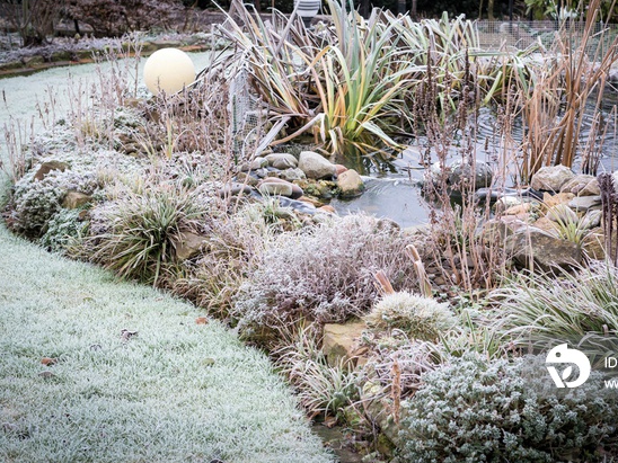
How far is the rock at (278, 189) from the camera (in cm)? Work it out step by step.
Edge pixels: (258, 184), (302, 191)
Physical size ≈ 27.3 cm
Size in the image = √((302 − 258)² + (191 − 184)²) = 45 px
Focal length ≈ 780 px
Depth = focal length × physical size / size in the image = 780 × 27.3 / 45 = 473.2 cm
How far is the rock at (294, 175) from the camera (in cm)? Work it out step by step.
Edge pixels: (278, 175), (305, 175)
Physical size ≈ 17.6 cm
Size in the image = 305 − 278 = 27 px
Depth = focal length × physical size / size in the image = 780 × 17.6 / 27 = 508.4 cm
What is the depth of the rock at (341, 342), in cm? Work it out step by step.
Edge pixels: (344, 323), (343, 364)
Physical size ≈ 16.1 cm
Size in the image = √((344 − 343)² + (364 − 323)²) = 41 px
Depth = focal length × physical size / size in the image = 780 × 16.1 / 41 = 306.3 cm
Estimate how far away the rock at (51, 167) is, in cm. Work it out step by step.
Edge pixels: (34, 177), (69, 165)
Physical size ≈ 23.5 cm
Size in the image = √((69 − 34)² + (177 − 165)²) = 37 px
Depth = focal length × physical size / size in the image = 780 × 23.5 / 37 = 495.4 cm
